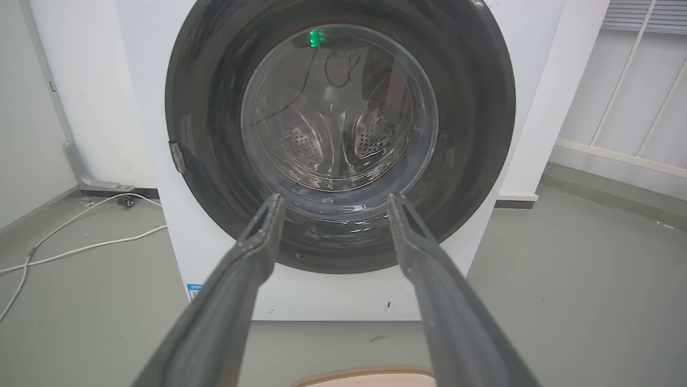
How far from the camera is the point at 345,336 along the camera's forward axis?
0.631m

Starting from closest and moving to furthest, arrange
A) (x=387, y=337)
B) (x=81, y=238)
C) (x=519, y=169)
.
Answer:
(x=387, y=337), (x=81, y=238), (x=519, y=169)

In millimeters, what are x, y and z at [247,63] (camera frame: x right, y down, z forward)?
(-132, -168, 361)

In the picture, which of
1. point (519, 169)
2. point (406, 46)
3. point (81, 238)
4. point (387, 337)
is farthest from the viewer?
point (519, 169)

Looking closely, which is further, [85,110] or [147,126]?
[85,110]

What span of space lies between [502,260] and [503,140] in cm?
71.5

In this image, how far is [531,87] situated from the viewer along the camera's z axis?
0.403 metres

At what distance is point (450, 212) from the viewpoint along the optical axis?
0.441 m

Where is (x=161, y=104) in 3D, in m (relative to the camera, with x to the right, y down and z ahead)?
(-0.268, -0.120, 0.381)

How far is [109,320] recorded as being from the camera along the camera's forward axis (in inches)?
24.43

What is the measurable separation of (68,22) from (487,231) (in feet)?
5.481

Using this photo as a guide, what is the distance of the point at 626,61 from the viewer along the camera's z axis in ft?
3.871

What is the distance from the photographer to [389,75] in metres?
0.399

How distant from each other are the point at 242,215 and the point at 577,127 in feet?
5.849

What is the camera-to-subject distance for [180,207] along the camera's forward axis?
0.468 meters

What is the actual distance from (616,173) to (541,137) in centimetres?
75.4

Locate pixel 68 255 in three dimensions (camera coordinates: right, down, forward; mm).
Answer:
(-891, 230, 804)

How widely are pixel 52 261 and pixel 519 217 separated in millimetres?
1768

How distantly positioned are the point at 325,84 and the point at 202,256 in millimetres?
412

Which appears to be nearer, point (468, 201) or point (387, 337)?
point (468, 201)

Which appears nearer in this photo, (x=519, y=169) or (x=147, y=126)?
(x=147, y=126)

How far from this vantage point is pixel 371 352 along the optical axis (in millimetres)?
599

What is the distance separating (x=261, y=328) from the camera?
0.632 m
